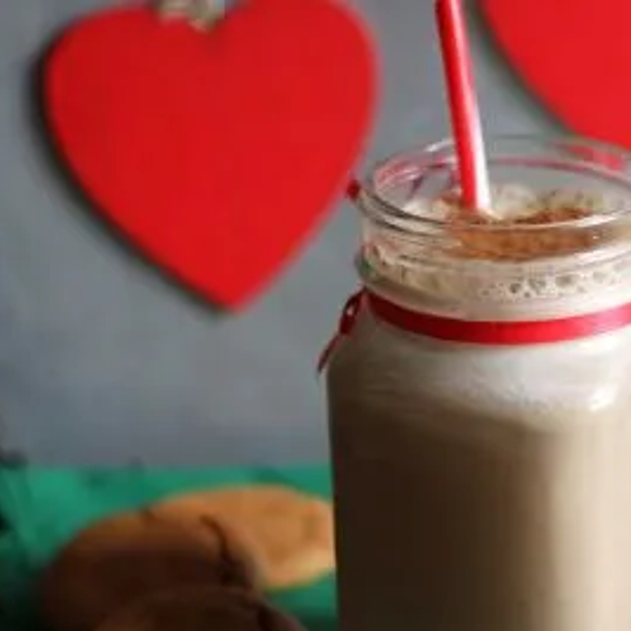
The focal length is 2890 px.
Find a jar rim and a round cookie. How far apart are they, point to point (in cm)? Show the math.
Jar rim: pixel (502, 157), depth ≈ 71.5 cm
Round cookie: pixel (135, 568), depth ≈ 74.4 cm
Offset in the image plane ≈ 14.0 cm
Depth offset = 74.4 − 71.5 = 2.9 cm
Distance = √(offset in the image plane² + depth offset²) = √(14.0² + 2.9²) = 14.3 cm
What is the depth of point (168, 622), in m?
0.707
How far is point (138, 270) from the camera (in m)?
0.818
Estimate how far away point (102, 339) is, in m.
0.828
